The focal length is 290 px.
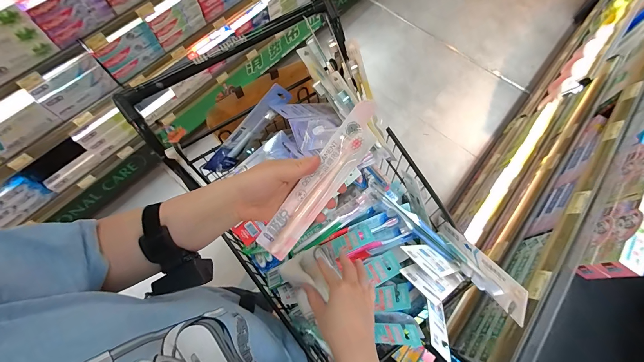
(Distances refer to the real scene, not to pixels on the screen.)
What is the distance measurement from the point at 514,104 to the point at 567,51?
15.37 inches

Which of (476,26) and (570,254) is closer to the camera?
(570,254)

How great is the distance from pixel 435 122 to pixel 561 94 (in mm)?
666

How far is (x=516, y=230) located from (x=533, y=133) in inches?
28.40

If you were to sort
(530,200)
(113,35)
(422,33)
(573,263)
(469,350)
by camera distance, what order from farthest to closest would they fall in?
(422,33) > (113,35) > (530,200) > (469,350) > (573,263)

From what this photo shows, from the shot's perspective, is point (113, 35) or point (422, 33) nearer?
point (113, 35)

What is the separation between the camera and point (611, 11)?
1.664 m

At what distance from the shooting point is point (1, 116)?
3.256 ft

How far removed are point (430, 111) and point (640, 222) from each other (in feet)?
5.072

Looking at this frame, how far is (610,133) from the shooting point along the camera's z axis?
0.733 m

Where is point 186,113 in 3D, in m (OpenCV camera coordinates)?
(-0.755, -0.374, 1.588)

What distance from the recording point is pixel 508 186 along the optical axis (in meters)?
1.138

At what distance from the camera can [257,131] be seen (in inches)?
24.48

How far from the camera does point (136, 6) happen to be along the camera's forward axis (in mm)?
1087

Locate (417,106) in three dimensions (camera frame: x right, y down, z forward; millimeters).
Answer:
(647, -504, 1937)

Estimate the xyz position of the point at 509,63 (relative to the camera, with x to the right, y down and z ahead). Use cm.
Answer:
(138.8, -87.0, 211.0)

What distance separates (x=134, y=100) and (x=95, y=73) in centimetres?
86.5

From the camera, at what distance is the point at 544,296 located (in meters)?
0.548

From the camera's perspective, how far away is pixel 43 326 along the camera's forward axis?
20.9 centimetres

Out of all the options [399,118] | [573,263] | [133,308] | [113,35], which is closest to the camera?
[133,308]

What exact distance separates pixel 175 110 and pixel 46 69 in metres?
0.544

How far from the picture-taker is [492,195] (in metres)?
1.157

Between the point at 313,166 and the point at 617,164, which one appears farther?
the point at 617,164
